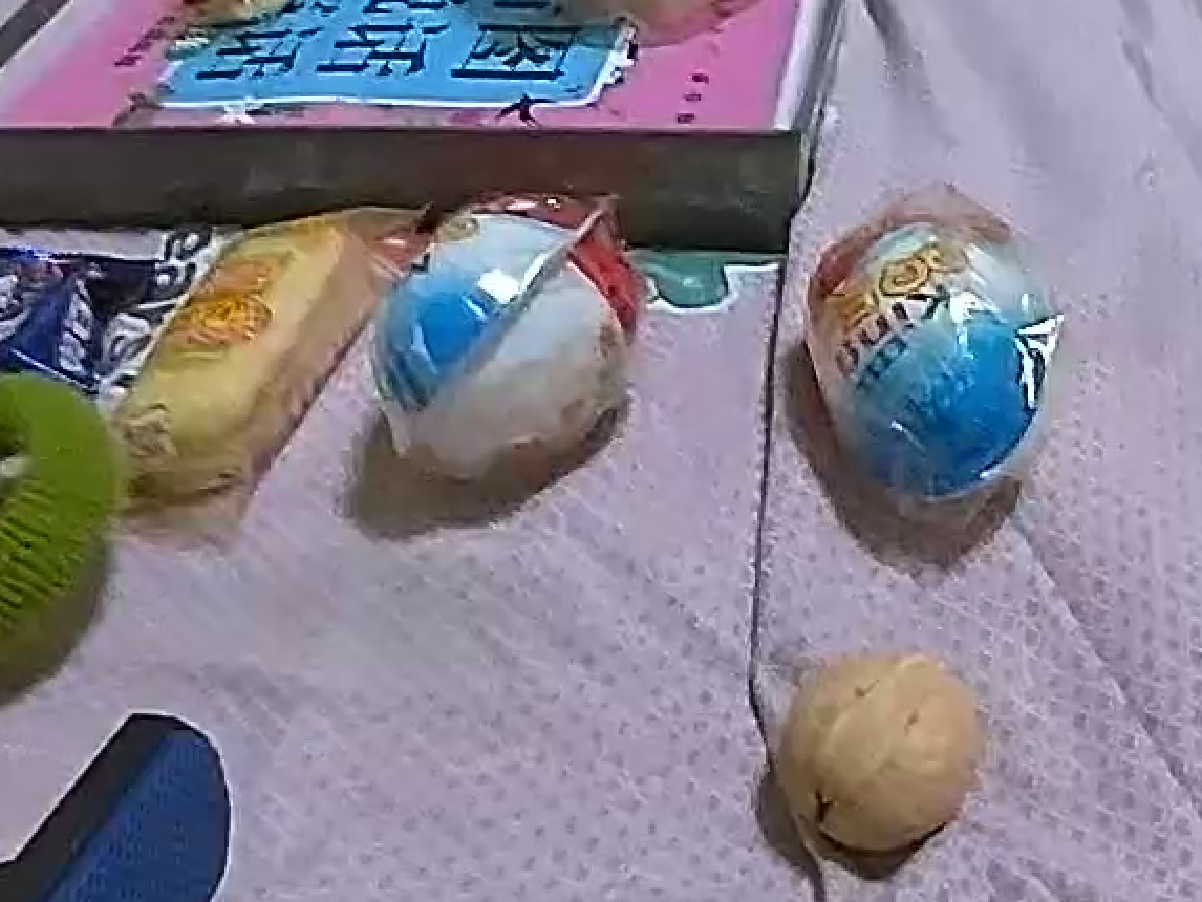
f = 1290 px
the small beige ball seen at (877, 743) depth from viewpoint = 20 centimeters
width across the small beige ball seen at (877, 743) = 3 centimeters
